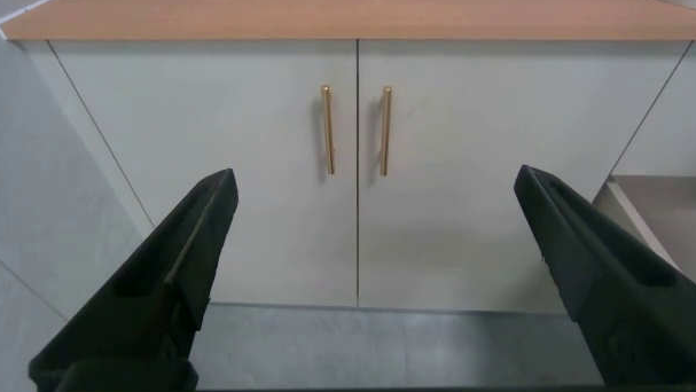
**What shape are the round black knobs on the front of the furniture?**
They aren't round black knobs; they are slim, gold-coloured bar handles.

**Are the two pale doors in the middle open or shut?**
Both of the pale doors are shut.

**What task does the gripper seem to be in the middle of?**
Approaching a cabinet, perhaps to open it

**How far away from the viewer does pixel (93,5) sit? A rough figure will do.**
0.49m from the camera.

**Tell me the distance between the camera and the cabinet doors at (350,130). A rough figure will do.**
It's 0.52m away.

